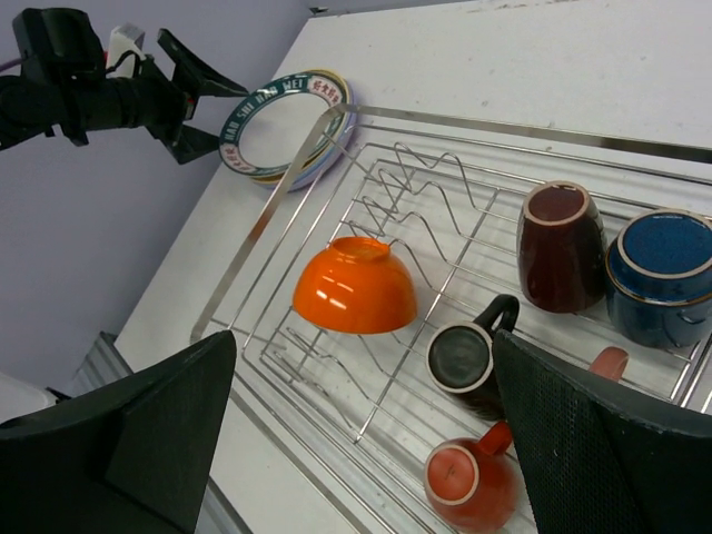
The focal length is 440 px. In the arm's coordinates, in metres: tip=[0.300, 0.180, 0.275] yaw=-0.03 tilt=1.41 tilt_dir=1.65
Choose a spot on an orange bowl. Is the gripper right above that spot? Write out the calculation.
Orange bowl: pixel (354, 288)
Where the gripper would land: (546, 430)
Gap right in the image ~ -0.107 m
Gap up in the image ~ 0.106 m
Image right, in the arm's axes = (cos(yaw), sin(yaw)) = (cos(-0.03), sin(-0.03)) = (1.000, -0.030)
Image up, in the arm's axes = (-sin(yaw), cos(yaw)) = (0.030, 1.000)
Move = gap right * image right + gap up * image up = -0.107 * (1.000, -0.030) + 0.106 * (0.030, 1.000) = (-0.104, 0.109) m
New position = tip + move = (0.300, 0.180) + (-0.104, 0.109) = (0.196, 0.289) m
Distance to move = sqrt((-0.104)**2 + 0.109**2) = 0.151 m
Lined up (within 0.02 m)? 0.151 >= 0.02, so no
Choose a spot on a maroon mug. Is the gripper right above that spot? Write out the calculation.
Maroon mug: pixel (560, 233)
Where the gripper would land: (546, 430)
Gap right in the image ~ 0.054 m
Gap up in the image ~ 0.103 m
Image right, in the arm's axes = (cos(yaw), sin(yaw)) = (cos(-0.03), sin(-0.03)) = (1.000, -0.030)
Image up, in the arm's axes = (-sin(yaw), cos(yaw)) = (0.030, 1.000)
Move = gap right * image right + gap up * image up = 0.054 * (1.000, -0.030) + 0.103 * (0.030, 1.000) = (0.057, 0.101) m
New position = tip + move = (0.300, 0.180) + (0.057, 0.101) = (0.357, 0.281) m
Distance to move = sqrt(0.057**2 + 0.101**2) = 0.116 m
Lined up (within 0.02 m)? 0.116 >= 0.02, so no
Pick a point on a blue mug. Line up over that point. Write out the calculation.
Blue mug: pixel (659, 260)
Where the gripper would land: (546, 430)
Gap right in the image ~ 0.100 m
Gap up in the image ~ 0.068 m
Image right, in the arm's axes = (cos(yaw), sin(yaw)) = (cos(-0.03), sin(-0.03)) = (1.000, -0.030)
Image up, in the arm's axes = (-sin(yaw), cos(yaw)) = (0.030, 1.000)
Move = gap right * image right + gap up * image up = 0.100 * (1.000, -0.030) + 0.068 * (0.030, 1.000) = (0.102, 0.065) m
New position = tip + move = (0.300, 0.180) + (0.102, 0.065) = (0.402, 0.245) m
Distance to move = sqrt(0.102**2 + 0.065**2) = 0.121 m
Lined up before moving (within 0.02 m)? 0.121 >= 0.02, so no
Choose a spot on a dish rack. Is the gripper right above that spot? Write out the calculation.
Dish rack: pixel (354, 434)
Where the gripper would land: (546, 430)
Gap right in the image ~ -0.181 m
Gap up in the image ~ 0.012 m
Image right, in the arm's axes = (cos(yaw), sin(yaw)) = (cos(-0.03), sin(-0.03)) = (1.000, -0.030)
Image up, in the arm's axes = (-sin(yaw), cos(yaw)) = (0.030, 1.000)
Move = gap right * image right + gap up * image up = -0.181 * (1.000, -0.030) + 0.012 * (0.030, 1.000) = (-0.181, 0.017) m
New position = tip + move = (0.300, 0.180) + (-0.181, 0.017) = (0.119, 0.197) m
Distance to move = sqrt((-0.181)**2 + 0.017**2) = 0.182 m
Lined up (within 0.02 m)? 0.182 >= 0.02, so no
